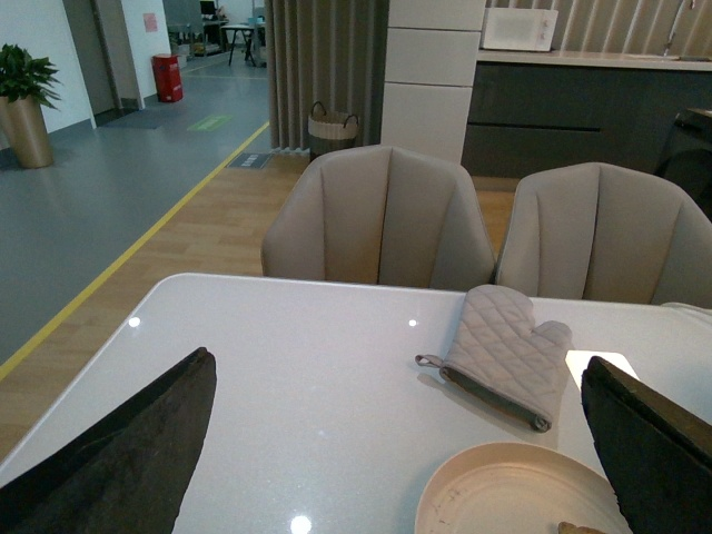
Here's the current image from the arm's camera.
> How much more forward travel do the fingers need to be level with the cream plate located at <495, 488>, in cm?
19.4 cm
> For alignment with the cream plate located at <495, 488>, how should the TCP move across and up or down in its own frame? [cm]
right: 13.0 cm, then down: 33.5 cm
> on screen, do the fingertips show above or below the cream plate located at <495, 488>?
above
